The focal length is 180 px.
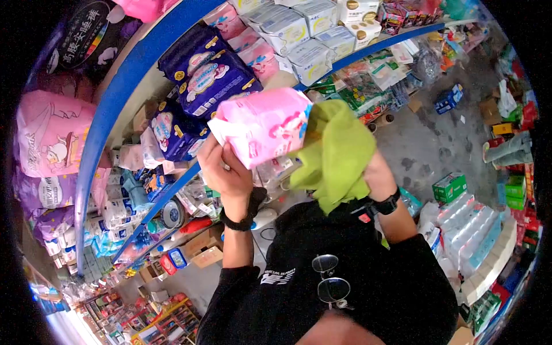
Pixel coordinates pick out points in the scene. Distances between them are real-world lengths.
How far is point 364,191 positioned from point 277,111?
0.626ft

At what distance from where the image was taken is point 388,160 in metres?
1.156

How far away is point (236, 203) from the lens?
0.938ft

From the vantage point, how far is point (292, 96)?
20.7 centimetres

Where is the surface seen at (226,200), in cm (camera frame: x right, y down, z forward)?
(-8.9, 3.5, 29.1)

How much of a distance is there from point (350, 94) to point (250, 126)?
25.36 inches

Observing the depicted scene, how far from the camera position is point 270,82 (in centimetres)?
43.8

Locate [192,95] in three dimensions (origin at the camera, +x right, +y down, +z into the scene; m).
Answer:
(-0.200, -0.195, 0.340)

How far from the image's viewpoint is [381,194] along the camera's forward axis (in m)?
0.278

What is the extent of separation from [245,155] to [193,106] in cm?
25.1

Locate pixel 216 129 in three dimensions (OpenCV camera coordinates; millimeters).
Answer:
(-74, -58, 193)

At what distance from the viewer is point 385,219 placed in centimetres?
30.1

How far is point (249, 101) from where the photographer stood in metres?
0.194

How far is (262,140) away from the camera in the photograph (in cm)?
20.7

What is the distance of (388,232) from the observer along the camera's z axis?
0.312 metres

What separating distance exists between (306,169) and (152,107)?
0.475 meters
